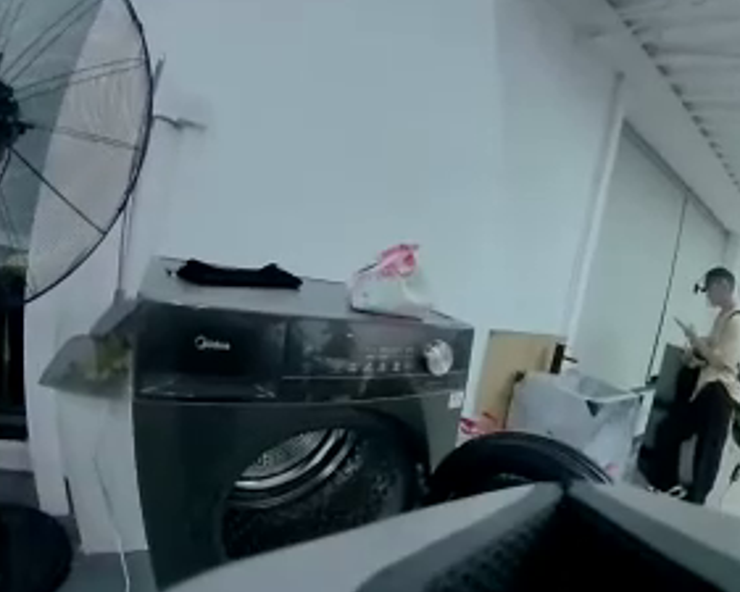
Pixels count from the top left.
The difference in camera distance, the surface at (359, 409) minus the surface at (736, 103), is -1.03 metres.
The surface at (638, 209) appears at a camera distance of 2.39 metres.
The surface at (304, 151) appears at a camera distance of 1.33 metres.
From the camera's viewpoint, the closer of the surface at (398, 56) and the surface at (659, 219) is the surface at (398, 56).
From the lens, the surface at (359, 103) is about 1.36 metres away.
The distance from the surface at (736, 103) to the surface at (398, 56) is 2.36 metres.
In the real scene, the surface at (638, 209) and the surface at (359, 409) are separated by 2.68 metres, point to point.
